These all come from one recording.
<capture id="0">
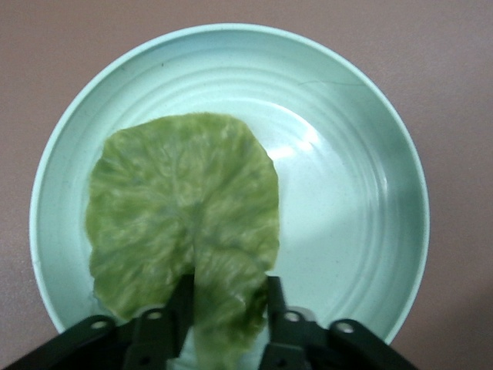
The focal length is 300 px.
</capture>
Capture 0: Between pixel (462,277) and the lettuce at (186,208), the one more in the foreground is the lettuce at (186,208).
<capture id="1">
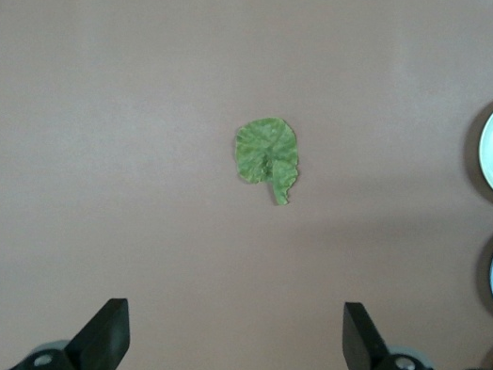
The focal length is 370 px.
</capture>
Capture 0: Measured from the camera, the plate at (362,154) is 6.6 inches away.
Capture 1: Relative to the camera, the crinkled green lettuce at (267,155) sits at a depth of 24.2 inches.
